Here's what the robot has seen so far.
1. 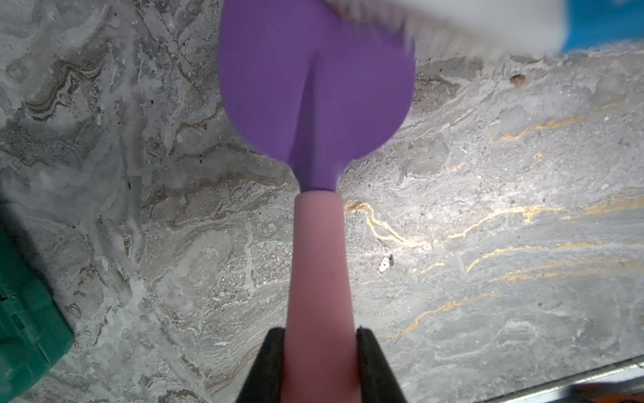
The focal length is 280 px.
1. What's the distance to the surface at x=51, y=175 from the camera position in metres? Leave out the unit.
0.219
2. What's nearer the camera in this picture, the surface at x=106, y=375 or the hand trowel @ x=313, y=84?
hand trowel @ x=313, y=84
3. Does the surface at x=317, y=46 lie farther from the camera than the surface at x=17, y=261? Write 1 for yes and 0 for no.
0
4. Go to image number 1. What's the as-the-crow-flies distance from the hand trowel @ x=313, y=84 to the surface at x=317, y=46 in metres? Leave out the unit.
0.013
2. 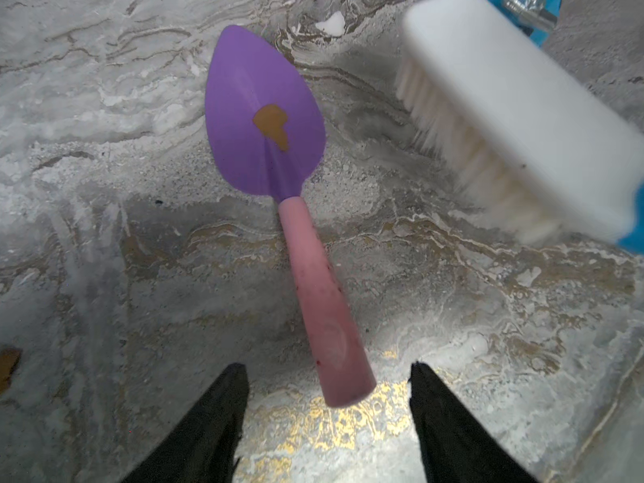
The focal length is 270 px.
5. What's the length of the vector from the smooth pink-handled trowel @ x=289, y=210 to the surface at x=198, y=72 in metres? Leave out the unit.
0.121
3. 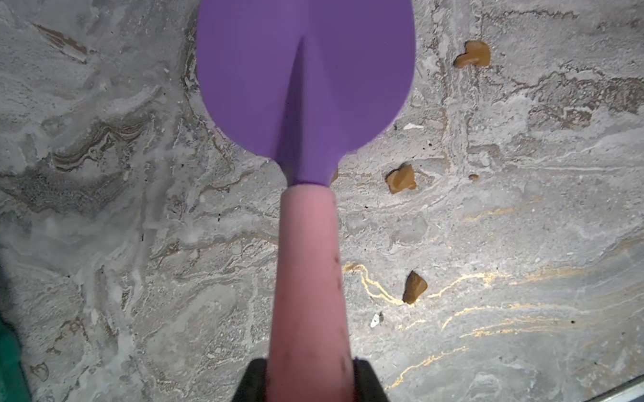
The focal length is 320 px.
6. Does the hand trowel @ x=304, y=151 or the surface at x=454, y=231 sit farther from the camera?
surface at x=454, y=231
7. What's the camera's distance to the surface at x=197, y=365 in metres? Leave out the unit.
0.256
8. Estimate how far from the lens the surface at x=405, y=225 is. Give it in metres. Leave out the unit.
0.257
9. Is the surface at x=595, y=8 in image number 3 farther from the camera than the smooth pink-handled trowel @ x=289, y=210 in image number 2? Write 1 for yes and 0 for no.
1
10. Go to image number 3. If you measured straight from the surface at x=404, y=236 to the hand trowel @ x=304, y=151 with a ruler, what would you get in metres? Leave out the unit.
0.179
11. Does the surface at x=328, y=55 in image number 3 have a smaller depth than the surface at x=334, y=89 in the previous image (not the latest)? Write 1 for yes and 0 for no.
1
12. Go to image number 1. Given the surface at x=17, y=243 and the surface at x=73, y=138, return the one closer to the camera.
surface at x=73, y=138
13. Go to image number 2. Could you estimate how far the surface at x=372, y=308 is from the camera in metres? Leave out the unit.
0.163
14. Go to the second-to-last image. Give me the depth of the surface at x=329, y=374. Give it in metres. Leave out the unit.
0.126
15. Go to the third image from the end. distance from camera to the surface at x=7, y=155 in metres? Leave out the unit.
0.221
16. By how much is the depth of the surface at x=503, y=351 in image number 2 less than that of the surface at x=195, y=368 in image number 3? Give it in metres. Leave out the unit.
0.099
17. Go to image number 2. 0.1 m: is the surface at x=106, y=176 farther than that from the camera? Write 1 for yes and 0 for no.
1
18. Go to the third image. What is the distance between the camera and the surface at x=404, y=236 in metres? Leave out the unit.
0.257
